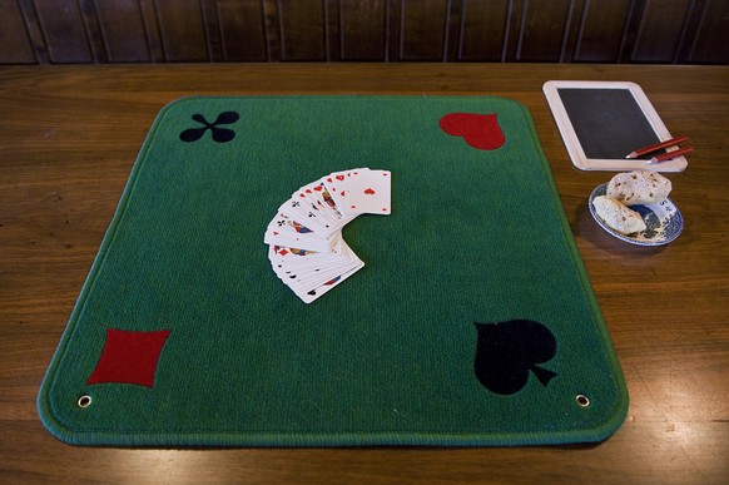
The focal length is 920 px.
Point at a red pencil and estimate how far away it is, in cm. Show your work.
Position in the image: (656, 147)
Edges: (625, 157), (688, 137)
Apparent size = √((688 − 625)² + (157 − 137)²) = 66 px
Real size ≈ 9.1 cm
Distance from the camera = focal length × real size ÷ apparent size = 920 × 9.1 ÷ 66 = 126.8 cm
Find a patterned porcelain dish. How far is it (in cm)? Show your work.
Position in the image: (653, 218)
Edges: (590, 208), (682, 229)
Apparent size = √((682 − 590)² + (229 − 208)²) = 94 px
Real size ≈ 12.0 cm
Distance from the camera = focal length × real size ÷ apparent size = 920 × 12.0 ÷ 94 = 117.4 cm
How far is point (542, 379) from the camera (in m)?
1.018
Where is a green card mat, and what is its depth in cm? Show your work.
Position in the image: (365, 341)
Edges: (79, 296), (590, 286)
Apparent size = √((590 − 79)² + (296 − 286)²) = 511 px
Real size ≈ 60.0 cm
Distance from the camera = focal length × real size ÷ apparent size = 920 × 60.0 ÷ 511 = 108.0 cm
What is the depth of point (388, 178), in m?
1.250
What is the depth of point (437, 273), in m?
1.120
